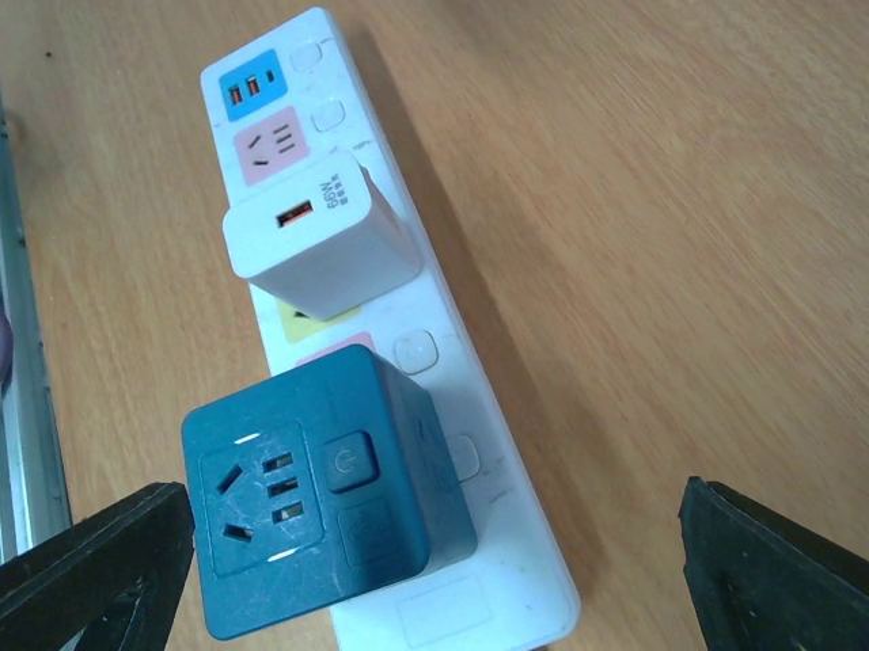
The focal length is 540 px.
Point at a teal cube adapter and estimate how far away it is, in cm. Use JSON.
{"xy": [327, 498], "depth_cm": 12.9}
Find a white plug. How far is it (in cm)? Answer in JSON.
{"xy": [318, 240], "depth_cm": 16.3}
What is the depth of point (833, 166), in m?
0.208
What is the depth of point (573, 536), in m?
0.193
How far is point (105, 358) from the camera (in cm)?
27.8
